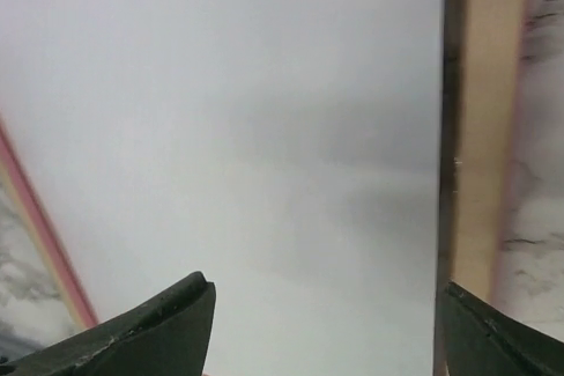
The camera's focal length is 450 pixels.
left/right distance from the fingertips to the white sheet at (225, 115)

5.0 cm to the left

How far ahead along the tool axis is the white sheet from the TCP?

10.6 cm

